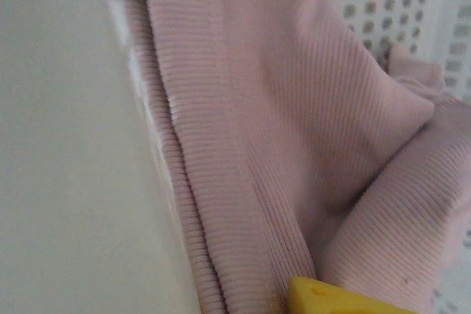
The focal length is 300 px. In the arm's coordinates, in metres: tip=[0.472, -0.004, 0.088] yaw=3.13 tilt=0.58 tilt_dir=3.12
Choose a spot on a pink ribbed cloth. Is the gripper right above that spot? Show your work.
Pink ribbed cloth: pixel (320, 166)
Spot straight below the gripper: (241, 292)
Error right in the image ~ 0.061 m
Error up in the image ~ 0.018 m
Image right, in the arm's axes = (cos(yaw), sin(yaw)) = (cos(3.13), sin(3.13)) = (-1.000, 0.012)
Image up, in the arm's axes = (-sin(yaw), cos(yaw)) = (-0.012, -1.000)
Move = error right * image right + error up * image up = 0.061 * (-1.000, 0.012) + 0.018 * (-0.012, -1.000) = (-0.061, -0.017) m
Goal = tip + move = (0.472, -0.004) + (-0.061, -0.017) = (0.411, -0.021) m
Distance to move = sqrt((-0.061)**2 + (-0.017)**2) = 0.063 m
Lined up (within 0.02 m)? 0.063 >= 0.02, so no
